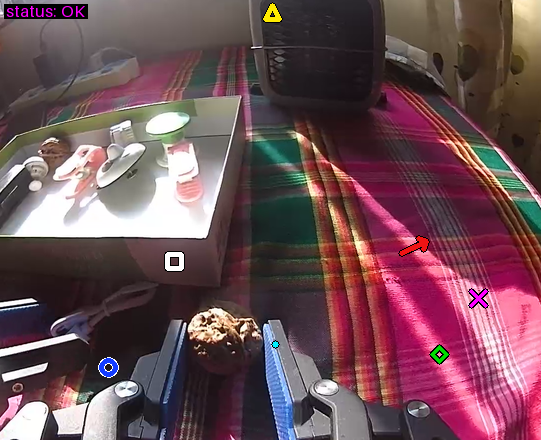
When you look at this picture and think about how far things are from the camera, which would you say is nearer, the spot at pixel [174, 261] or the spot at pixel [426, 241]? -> Looks like the spot at pixel [174, 261].
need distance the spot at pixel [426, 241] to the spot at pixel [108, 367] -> It comes to 181 mm.
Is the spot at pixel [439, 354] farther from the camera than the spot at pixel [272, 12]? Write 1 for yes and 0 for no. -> 0
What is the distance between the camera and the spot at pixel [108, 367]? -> Close to 115 mm.
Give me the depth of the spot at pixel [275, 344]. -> Roughly 100 mm.
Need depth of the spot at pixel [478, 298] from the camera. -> The depth is 137 mm.
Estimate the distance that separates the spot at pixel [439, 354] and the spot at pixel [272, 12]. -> Close to 265 mm.
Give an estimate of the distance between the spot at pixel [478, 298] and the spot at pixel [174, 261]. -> About 159 mm, straight-line.
